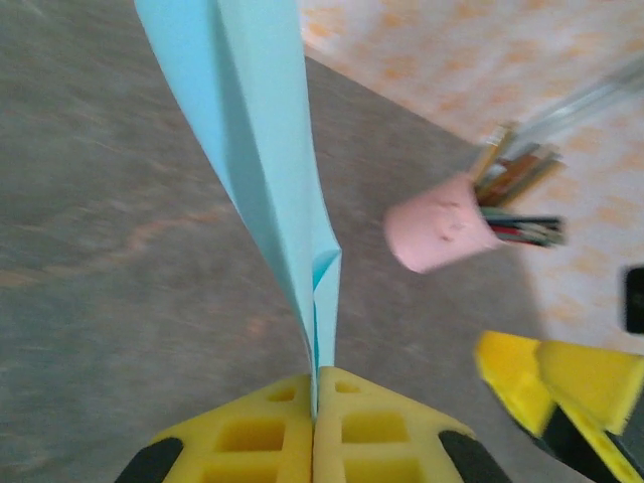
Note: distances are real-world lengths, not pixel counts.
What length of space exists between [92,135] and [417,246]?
1.120 ft

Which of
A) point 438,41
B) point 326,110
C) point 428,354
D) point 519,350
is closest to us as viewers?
point 519,350

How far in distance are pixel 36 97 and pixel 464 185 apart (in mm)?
380

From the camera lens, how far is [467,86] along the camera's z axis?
2.092 ft

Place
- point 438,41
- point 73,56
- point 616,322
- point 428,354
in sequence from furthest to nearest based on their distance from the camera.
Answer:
point 616,322, point 438,41, point 428,354, point 73,56

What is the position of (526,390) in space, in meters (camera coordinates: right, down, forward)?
(0.124, 0.088, 0.232)

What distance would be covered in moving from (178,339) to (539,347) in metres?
0.225

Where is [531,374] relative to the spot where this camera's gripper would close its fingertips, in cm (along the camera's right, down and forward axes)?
(12.7, 4.4, 14.0)

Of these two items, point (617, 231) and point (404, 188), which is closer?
point (404, 188)

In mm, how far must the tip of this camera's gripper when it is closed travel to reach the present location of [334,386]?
15

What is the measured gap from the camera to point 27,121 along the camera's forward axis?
0.866ft

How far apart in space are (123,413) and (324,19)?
0.469m

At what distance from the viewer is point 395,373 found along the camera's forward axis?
413mm

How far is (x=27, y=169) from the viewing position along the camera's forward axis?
254 millimetres

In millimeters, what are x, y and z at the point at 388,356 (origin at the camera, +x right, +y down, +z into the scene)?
(75, 120, 414)

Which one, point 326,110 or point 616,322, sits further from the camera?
point 616,322

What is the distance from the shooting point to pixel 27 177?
25.2cm

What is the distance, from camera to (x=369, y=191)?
493 mm

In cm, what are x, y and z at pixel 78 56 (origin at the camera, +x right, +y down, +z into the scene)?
(-18.4, -14.4, 30.3)

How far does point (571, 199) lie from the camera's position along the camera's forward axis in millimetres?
710

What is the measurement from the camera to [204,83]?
2.73 inches

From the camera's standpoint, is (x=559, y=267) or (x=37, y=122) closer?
(x=37, y=122)

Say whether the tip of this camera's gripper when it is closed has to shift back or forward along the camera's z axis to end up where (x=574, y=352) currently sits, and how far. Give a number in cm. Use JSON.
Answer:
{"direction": "forward", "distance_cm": 7.6}

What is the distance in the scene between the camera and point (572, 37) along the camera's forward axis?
1.871ft

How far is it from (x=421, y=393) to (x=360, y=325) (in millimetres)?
108

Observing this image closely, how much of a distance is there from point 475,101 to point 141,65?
550 millimetres

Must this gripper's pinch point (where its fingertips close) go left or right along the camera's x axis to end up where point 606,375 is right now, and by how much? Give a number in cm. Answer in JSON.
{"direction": "right", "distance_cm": 11.7}
